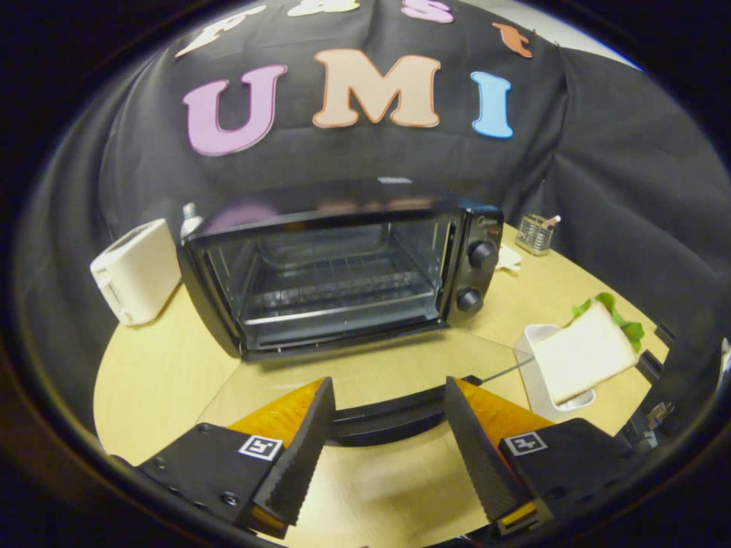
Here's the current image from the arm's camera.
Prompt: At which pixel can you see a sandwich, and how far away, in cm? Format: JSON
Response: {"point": [585, 354], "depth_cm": 17}

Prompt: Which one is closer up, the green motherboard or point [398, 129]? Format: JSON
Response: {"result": null}

